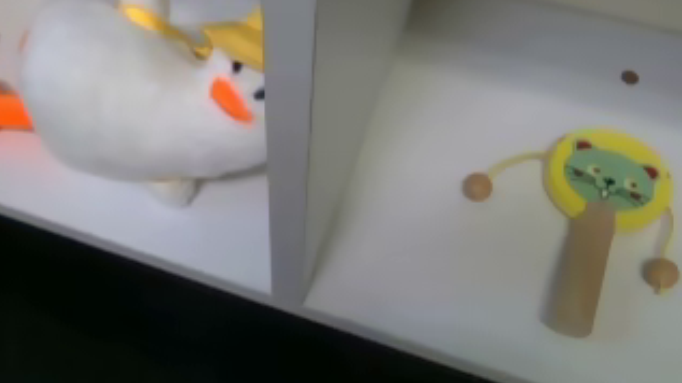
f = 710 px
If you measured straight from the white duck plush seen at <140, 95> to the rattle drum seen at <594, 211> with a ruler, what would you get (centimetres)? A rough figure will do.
around 19 cm
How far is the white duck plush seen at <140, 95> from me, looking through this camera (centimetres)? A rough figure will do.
around 26 cm
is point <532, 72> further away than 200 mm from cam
yes
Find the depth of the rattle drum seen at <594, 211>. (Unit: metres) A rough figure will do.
around 0.31 m
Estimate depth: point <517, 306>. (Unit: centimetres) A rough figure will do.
around 29 cm
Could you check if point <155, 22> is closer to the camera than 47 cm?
yes
